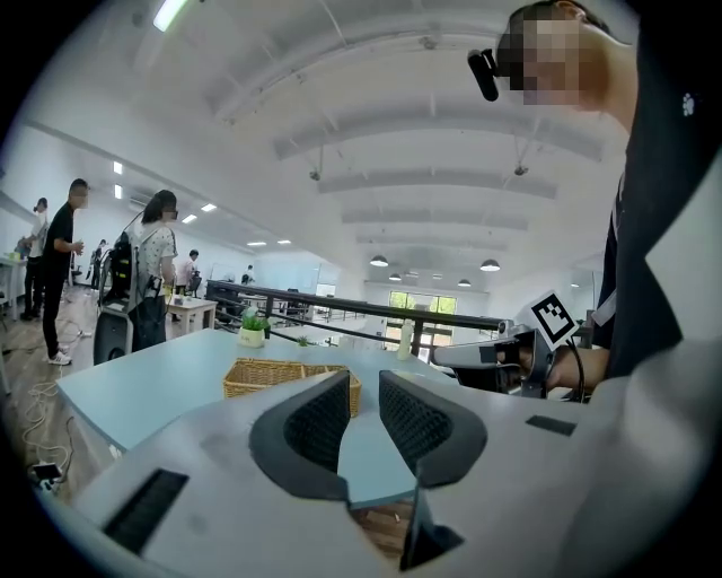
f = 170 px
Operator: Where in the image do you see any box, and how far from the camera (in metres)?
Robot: x=283, y=376, 0.40 m
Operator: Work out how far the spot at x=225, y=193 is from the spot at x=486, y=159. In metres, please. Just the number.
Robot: 4.25
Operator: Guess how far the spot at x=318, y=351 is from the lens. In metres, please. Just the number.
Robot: 0.80
